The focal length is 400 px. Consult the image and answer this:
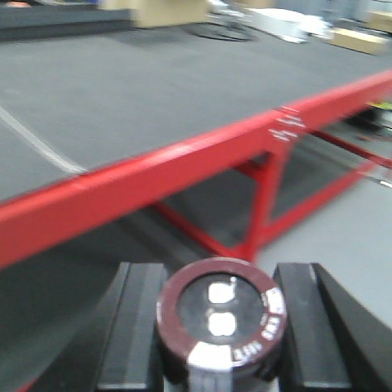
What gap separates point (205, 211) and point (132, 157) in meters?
1.104

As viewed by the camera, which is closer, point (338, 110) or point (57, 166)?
point (57, 166)

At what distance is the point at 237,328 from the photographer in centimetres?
9.4

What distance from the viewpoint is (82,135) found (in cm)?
84.2

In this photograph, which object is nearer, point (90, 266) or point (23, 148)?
point (23, 148)

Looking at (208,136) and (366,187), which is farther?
(366,187)

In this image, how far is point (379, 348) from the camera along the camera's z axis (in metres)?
0.077

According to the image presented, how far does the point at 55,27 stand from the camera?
4.593 feet

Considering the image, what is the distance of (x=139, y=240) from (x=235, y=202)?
1.726ft

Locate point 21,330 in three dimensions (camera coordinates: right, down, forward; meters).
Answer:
(-0.535, 0.414, 1.309)

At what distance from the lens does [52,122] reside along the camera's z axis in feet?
2.895

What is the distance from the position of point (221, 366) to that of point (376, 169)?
2.418 metres

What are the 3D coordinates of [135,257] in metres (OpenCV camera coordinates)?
(-0.230, 0.237, 1.589)

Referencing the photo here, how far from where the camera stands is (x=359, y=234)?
1.782 m

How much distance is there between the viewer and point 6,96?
0.979 metres

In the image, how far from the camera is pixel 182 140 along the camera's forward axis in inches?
33.72
